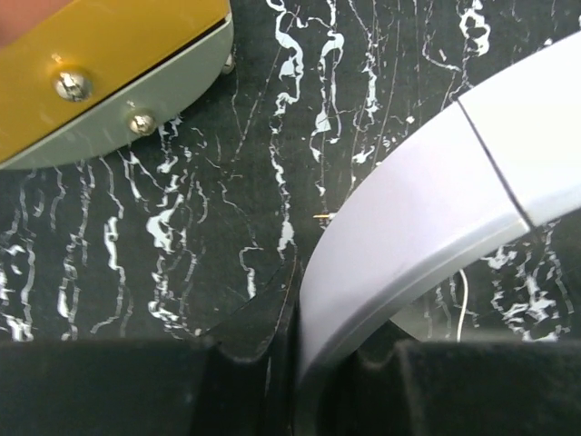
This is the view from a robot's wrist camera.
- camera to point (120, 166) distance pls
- 15.9 inches
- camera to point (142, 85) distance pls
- 11.9 inches
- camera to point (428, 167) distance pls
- 2.8 inches
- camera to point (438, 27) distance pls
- 13.6 inches
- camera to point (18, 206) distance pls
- 16.8 inches
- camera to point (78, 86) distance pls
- 10.1 inches
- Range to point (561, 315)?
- 12.6 inches
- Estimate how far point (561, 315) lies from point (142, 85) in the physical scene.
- 15.5 inches
